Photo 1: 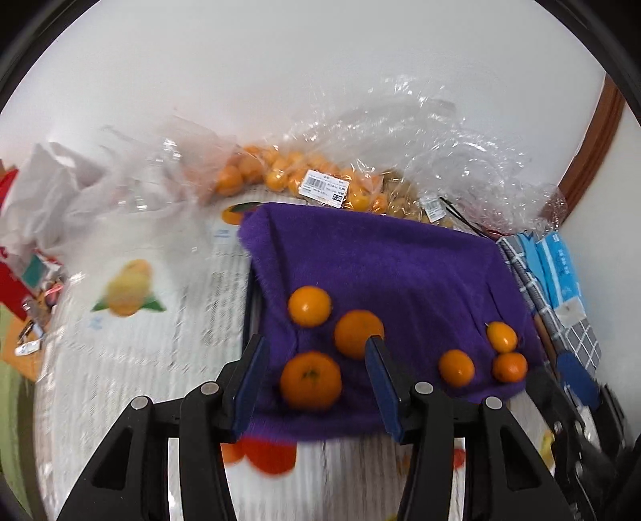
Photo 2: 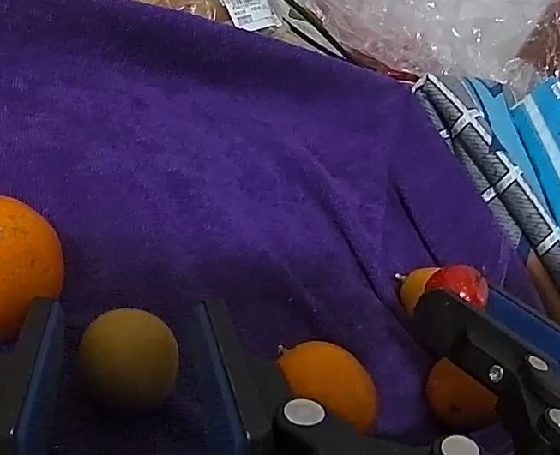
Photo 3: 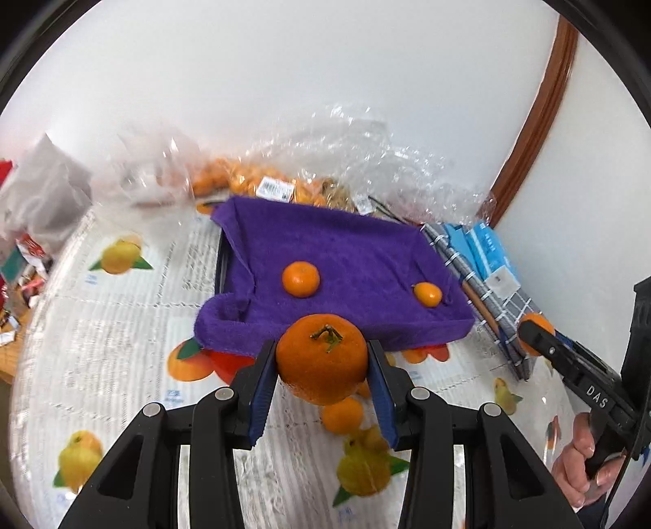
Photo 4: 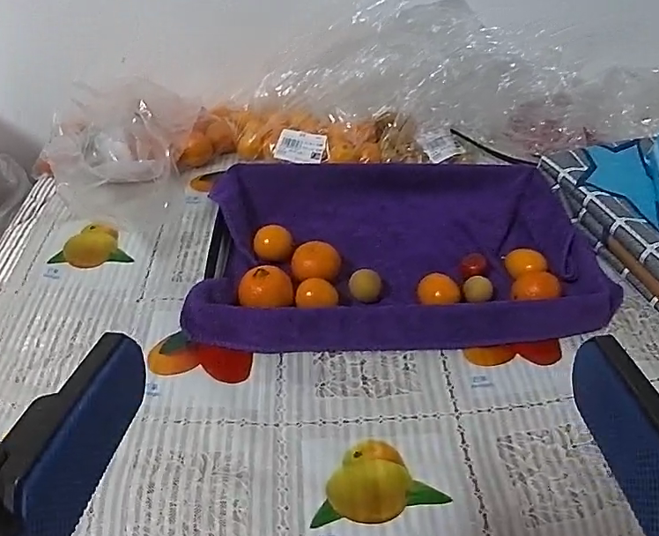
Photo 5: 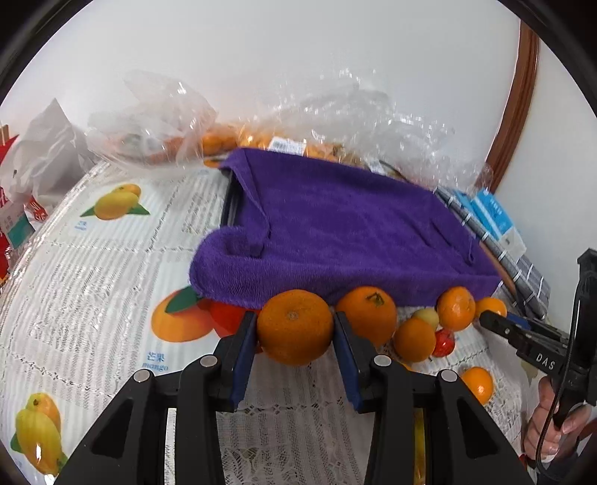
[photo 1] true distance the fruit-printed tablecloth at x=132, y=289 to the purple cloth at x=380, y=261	26.6 centimeters
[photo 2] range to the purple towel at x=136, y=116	21.3 centimeters
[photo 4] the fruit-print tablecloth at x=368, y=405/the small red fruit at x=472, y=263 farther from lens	The small red fruit
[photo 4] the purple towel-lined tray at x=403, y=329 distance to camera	40.3 centimeters
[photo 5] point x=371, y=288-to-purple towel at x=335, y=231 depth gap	8.7 centimeters
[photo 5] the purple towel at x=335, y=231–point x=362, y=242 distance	3.0 centimeters
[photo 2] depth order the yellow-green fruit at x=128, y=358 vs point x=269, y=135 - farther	Point x=269, y=135
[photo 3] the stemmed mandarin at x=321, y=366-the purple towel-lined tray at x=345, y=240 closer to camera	The stemmed mandarin
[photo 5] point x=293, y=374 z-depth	12.6 centimeters
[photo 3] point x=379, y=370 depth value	8.9 centimeters
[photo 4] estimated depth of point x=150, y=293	45.5 centimeters
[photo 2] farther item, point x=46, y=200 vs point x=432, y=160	Point x=432, y=160
